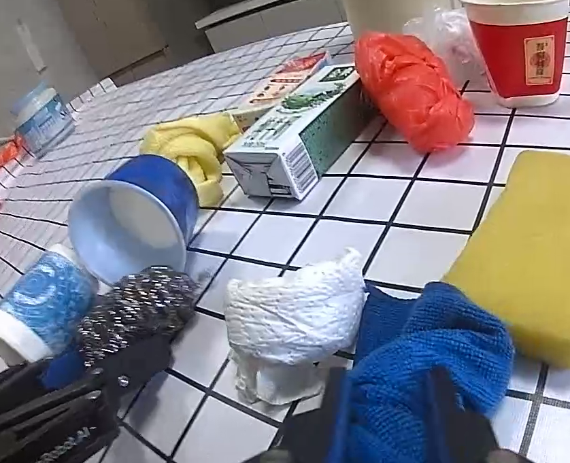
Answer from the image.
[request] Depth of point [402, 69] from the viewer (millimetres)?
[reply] Depth: 224 millimetres.
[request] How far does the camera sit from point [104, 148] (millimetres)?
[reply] Around 592 millimetres.
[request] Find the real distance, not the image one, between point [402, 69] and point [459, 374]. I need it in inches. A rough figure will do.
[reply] Straight line: 7 inches.
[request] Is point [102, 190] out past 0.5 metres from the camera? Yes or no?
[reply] no
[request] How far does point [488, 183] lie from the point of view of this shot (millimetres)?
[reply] Maybe 198 millimetres.
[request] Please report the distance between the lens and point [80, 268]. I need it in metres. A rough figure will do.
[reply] I'd estimate 0.25 metres.
